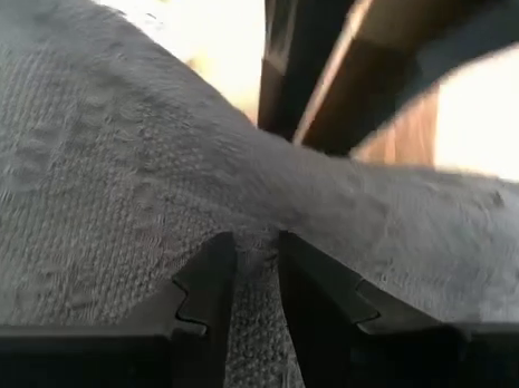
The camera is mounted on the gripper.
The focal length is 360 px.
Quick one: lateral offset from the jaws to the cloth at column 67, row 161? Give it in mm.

59 millimeters to the left

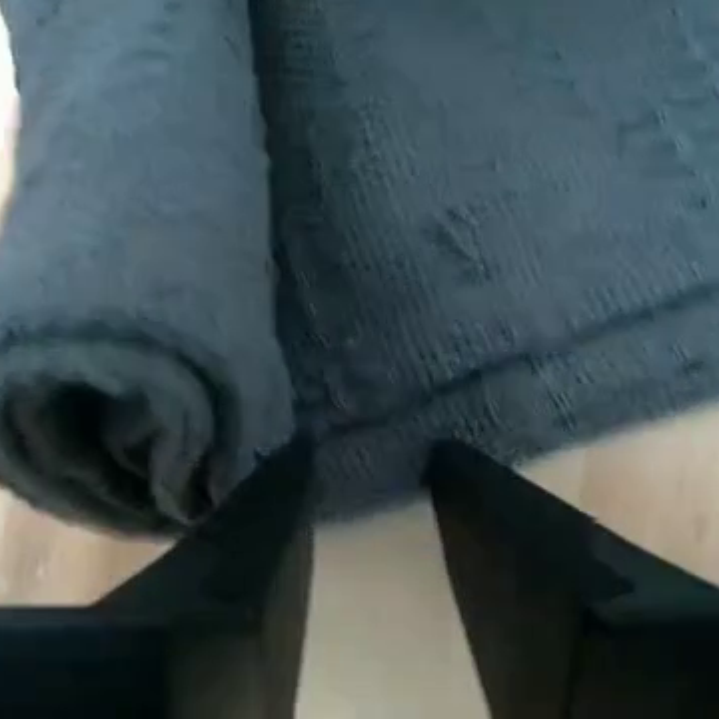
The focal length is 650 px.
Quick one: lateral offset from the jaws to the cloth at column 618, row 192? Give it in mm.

41 millimeters to the right

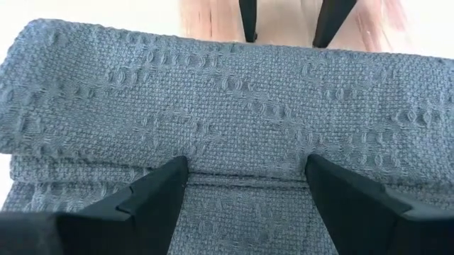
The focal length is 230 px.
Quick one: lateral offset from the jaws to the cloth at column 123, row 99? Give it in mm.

66 millimeters to the left

